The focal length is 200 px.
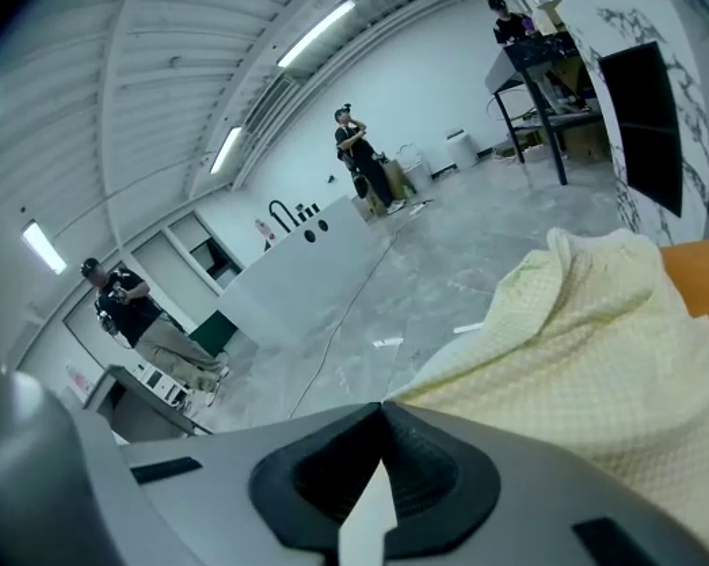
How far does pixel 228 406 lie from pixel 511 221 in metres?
2.209

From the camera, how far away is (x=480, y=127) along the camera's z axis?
8.112 ft

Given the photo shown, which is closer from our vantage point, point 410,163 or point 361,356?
point 361,356

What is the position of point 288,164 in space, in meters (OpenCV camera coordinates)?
(-1.507, -2.625, 4.196)

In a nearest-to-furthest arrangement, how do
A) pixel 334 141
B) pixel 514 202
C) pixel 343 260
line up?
pixel 514 202 < pixel 343 260 < pixel 334 141

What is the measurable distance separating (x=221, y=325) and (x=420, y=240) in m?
3.598

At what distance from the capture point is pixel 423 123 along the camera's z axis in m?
2.807

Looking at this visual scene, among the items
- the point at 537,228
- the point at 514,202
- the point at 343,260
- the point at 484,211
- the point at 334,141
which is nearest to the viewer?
the point at 537,228

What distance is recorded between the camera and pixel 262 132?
3406 mm

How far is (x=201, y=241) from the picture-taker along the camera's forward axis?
13.604 ft

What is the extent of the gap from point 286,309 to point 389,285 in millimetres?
666

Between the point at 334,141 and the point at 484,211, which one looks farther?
the point at 334,141

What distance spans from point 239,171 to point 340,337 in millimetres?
5276

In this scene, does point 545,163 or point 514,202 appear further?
point 545,163

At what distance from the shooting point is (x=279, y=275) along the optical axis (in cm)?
131.4

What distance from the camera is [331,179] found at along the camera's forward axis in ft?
13.447

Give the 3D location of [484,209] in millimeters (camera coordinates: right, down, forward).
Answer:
(864, -521, 1183)

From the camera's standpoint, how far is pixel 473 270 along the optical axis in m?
0.783

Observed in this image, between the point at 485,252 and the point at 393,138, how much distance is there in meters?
3.329

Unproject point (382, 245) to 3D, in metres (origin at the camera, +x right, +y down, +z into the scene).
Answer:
(0.256, -0.344, 1.841)

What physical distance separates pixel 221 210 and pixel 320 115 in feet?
10.080

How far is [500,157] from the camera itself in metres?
2.074

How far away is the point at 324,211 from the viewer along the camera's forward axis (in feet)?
5.826
